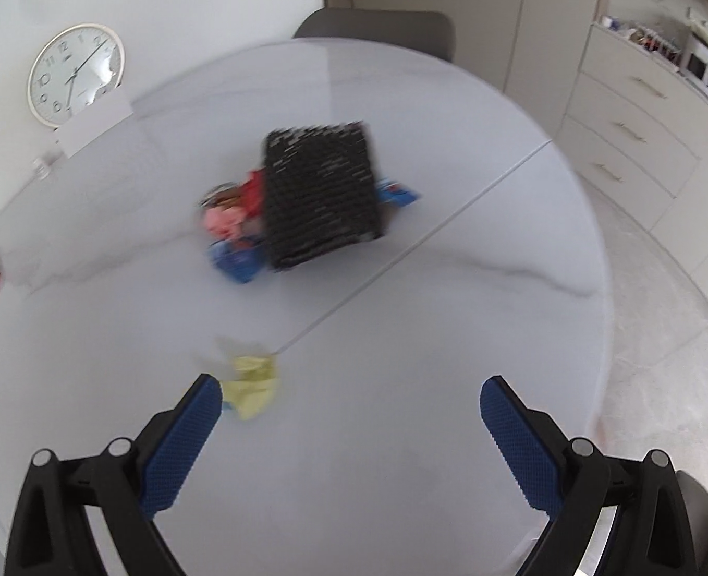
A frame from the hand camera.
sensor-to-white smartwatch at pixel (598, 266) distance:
White smartwatch not found
depth to the white marble table at pixel (409, 320):
25.3 cm
distance from camera to the crumpled yellow paper:
20.7 cm
